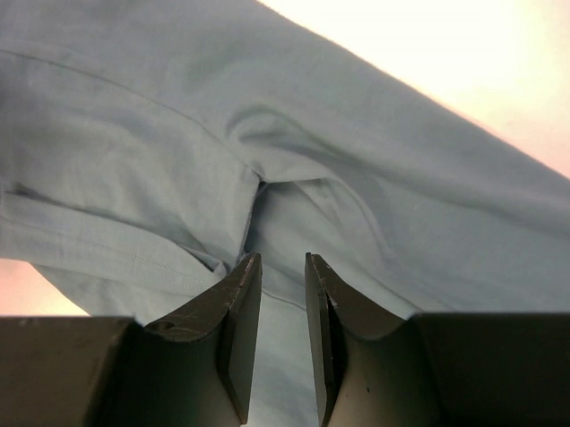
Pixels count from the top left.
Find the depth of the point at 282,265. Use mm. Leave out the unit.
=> 225
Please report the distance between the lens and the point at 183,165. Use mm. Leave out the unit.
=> 232
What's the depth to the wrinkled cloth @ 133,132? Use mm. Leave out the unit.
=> 238
